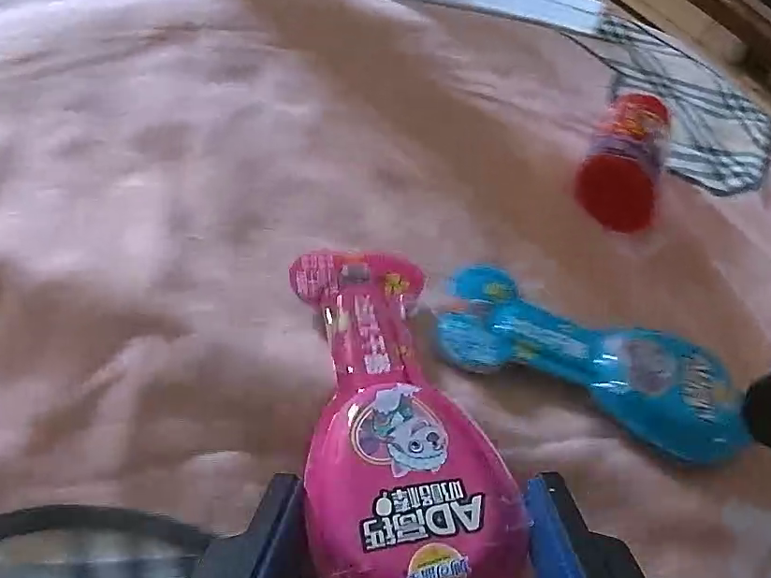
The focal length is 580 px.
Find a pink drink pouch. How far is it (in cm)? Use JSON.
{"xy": [409, 478], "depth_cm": 11.0}
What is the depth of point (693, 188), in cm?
24.7
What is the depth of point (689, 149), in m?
0.27
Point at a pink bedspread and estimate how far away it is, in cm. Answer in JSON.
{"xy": [81, 188], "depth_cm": 15.2}
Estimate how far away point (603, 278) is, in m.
0.19
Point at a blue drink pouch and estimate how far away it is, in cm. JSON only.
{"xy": [605, 361], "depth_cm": 15.1}
